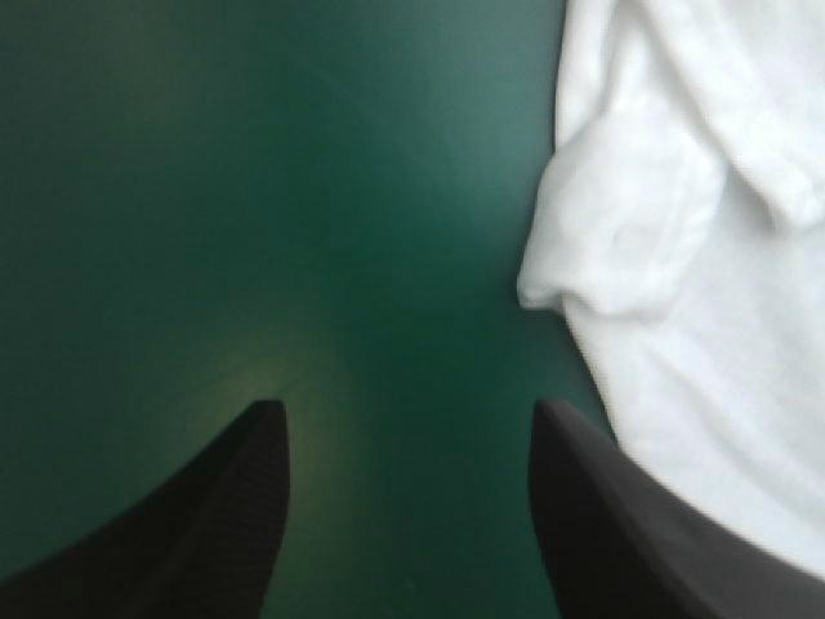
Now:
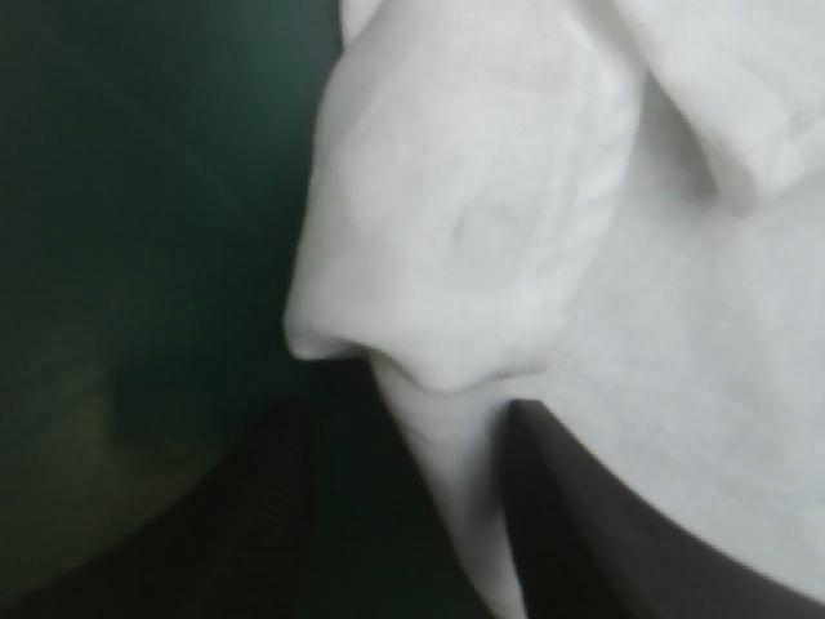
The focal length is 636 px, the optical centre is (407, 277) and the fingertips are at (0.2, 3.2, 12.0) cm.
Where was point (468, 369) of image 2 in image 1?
[618, 305]
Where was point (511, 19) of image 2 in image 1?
[648, 137]
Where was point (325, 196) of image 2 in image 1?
[545, 221]
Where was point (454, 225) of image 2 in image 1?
[613, 235]
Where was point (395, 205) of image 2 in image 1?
[583, 225]
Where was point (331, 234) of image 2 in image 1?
[550, 238]
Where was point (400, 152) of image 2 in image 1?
[586, 200]
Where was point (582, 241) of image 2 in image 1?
[687, 247]
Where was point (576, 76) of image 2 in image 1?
[685, 163]
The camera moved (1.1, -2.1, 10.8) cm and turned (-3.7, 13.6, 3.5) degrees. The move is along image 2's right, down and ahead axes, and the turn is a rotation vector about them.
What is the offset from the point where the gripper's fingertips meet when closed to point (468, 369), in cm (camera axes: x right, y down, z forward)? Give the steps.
Same point in image 1: (618, 305)
Lens distortion: small
Corrected for the turn = (618, 305) rotated by (3.7, -13.6, -3.5) degrees = (460, 256)
Disparity in y = 256 - 369 = -113 px
Pixels from centre = 256 - 277 = -21 px
Depth = (focal length * move down - pixels from centre * move ahead) / disparity = (636 * (-2.1) - (-21) * 10.8) / (-113) = (-1335.6 - (-226.8)) / (-113) = -1108.8 / (-113) = 9.8 cm
Right of the camera = (x - centre x) * depth / focal length = (468 - 407) * 9.8 / 636 = 0.9 cm
Down from the camera = (y - centre y) * depth / focal length = (369 - 277) * 9.8 / 636 = 1.4 cm
Offset = (right, down, depth) - fingertips = (0.9, 1.4, 9.8) - (0.2, 3.2, 12.0) = (0.7, -1.8, -2.2) cm
If I closed now, would that point be between the fingertips? no
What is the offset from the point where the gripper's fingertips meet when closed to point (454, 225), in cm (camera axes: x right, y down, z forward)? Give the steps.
Same point in image 1: (613, 235)
Lens distortion: small
Corrected for the turn = (613, 235) rotated by (3.7, -13.6, -3.5) degrees = (452, 189)
Disparity in y = 189 - 225 = -36 px
Pixels from centre = 189 - 277 = -88 px
Depth = (focal length * move down - pixels from centre * move ahead) / disparity = (636 * (-2.1) - (-88) * 10.8) / (-36) = (-1335.6 - (-950.4)) / (-36) = -385.2 / (-36) = 10.7 cm
Right of the camera = (x - centre x) * depth / focal length = (454 - 407) * 10.7 / 636 = 0.8 cm
Down from the camera = (y - centre y) * depth / focal length = (225 - 277) * 10.7 / 636 = -0.9 cm
Offset = (right, down, depth) - fingertips = (0.8, -0.9, 10.7) - (0.2, 3.2, 12.0) = (0.6, -4.1, -1.3) cm
If I closed now, would that point be between the fingertips? no
